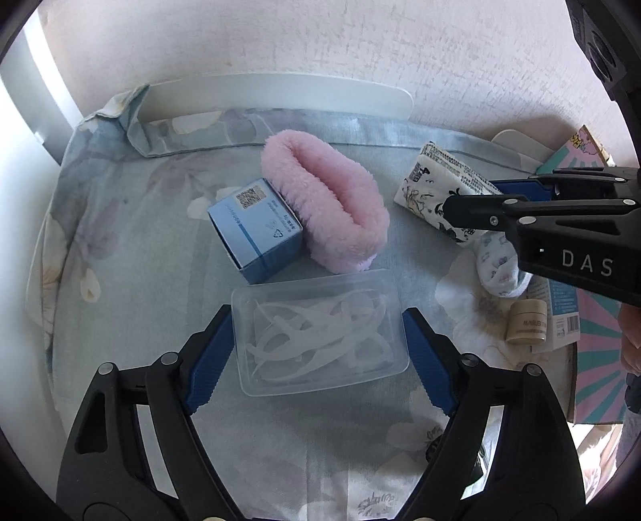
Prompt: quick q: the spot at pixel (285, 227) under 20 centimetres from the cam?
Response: yes

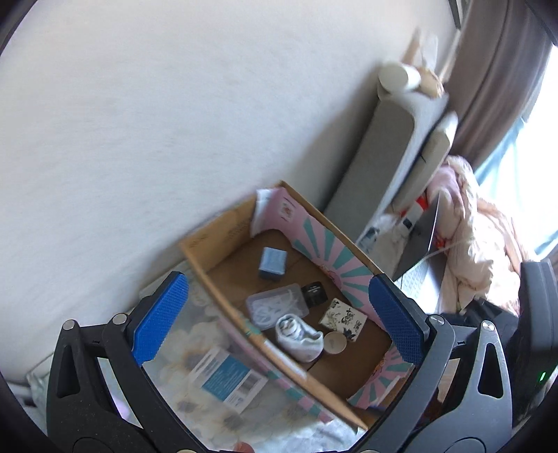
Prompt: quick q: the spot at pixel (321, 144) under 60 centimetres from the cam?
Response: yes

